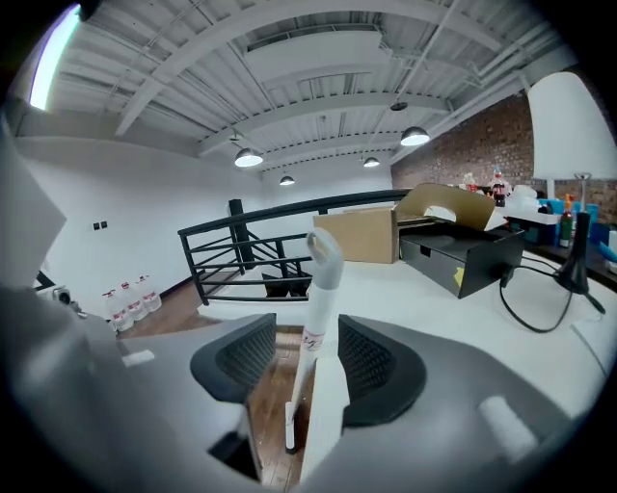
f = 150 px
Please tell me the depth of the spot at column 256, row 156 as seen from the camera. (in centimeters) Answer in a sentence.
In this image, the depth of the spot at column 256, row 156 is roughly 227.3 cm.
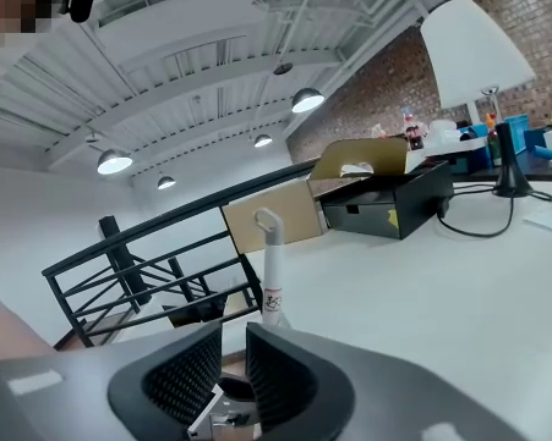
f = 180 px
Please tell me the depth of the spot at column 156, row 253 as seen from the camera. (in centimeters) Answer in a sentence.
In this image, the depth of the spot at column 156, row 253 is roughly 504.1 cm.
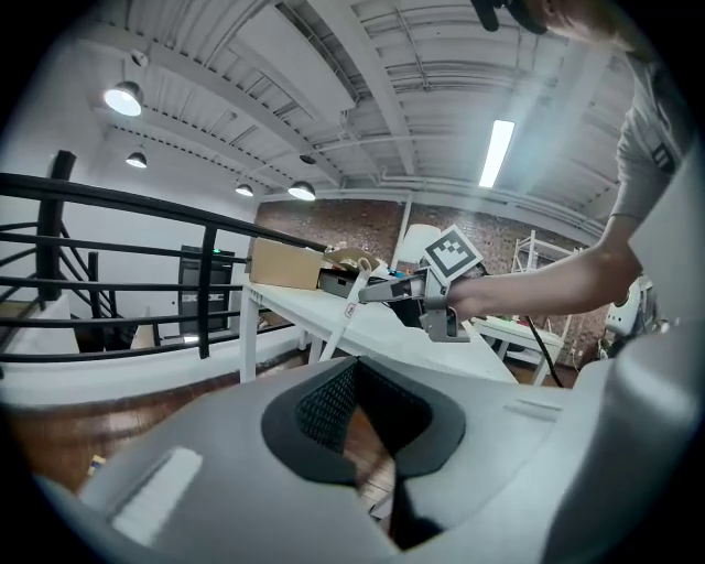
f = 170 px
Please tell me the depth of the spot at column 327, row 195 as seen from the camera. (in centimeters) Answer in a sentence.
In this image, the depth of the spot at column 327, row 195 is roughly 422.3 cm.
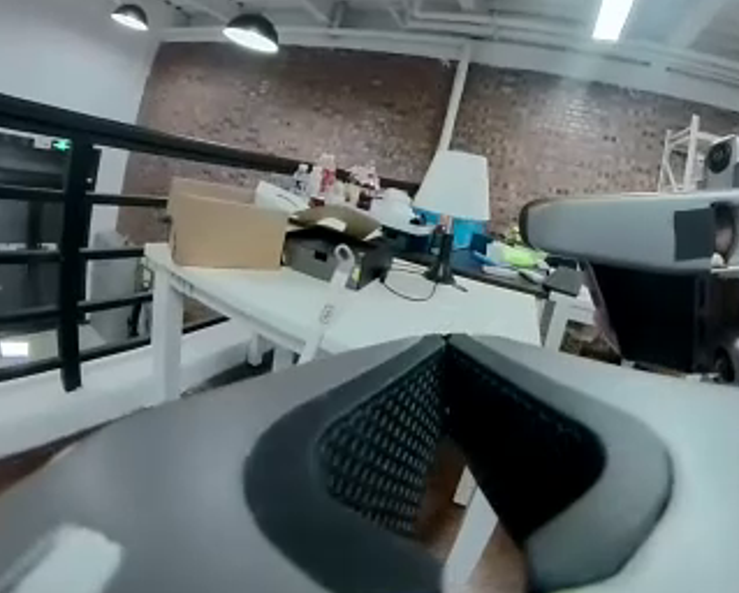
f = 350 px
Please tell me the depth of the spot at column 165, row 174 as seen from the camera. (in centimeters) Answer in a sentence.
In this image, the depth of the spot at column 165, row 174 is roughly 512.7 cm.
